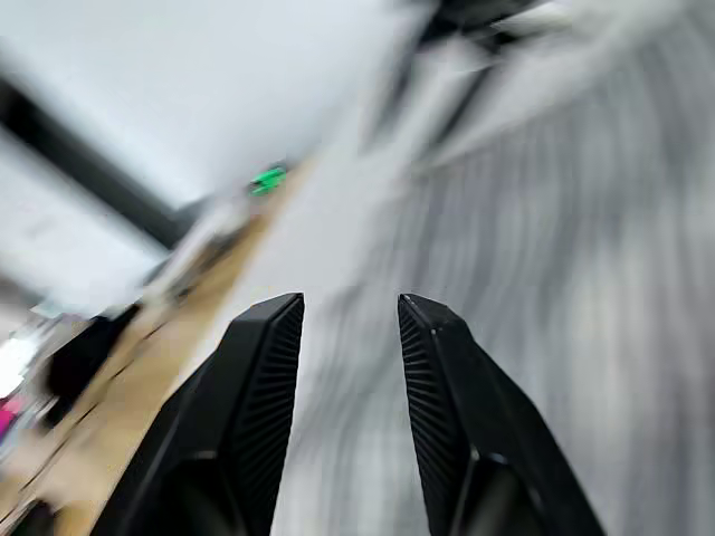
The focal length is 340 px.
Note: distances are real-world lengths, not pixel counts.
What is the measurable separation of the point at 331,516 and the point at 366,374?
77mm

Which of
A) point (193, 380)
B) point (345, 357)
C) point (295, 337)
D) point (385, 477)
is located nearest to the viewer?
point (193, 380)

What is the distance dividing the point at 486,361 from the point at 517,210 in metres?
0.177

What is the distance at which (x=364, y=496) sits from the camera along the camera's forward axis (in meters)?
0.158

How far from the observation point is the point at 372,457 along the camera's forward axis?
16.9 cm

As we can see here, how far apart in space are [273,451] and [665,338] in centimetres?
13.5

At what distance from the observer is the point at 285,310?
0.082m

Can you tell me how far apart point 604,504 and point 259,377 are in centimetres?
11.1

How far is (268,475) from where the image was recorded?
2.61 inches

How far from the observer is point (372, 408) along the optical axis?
7.49 inches

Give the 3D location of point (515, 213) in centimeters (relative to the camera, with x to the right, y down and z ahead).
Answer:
(9.8, -4.6, 21.3)

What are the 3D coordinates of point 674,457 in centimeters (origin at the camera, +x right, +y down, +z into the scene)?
(9.1, 4.9, 9.7)

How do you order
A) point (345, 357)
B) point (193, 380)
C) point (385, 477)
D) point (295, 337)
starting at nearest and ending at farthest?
1. point (193, 380)
2. point (295, 337)
3. point (385, 477)
4. point (345, 357)

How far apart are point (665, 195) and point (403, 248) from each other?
16.6cm

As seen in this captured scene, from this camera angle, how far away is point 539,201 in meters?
0.206

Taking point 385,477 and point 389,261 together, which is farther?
point 389,261

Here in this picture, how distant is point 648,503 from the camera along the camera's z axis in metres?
0.094

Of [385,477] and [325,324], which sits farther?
[325,324]

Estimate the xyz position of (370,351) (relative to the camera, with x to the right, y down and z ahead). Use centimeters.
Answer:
(0.7, 4.3, 22.6)

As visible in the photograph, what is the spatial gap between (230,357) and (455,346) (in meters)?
0.044

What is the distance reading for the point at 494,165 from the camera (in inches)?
10.35

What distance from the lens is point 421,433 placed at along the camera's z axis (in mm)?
76

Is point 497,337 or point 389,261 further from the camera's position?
point 389,261
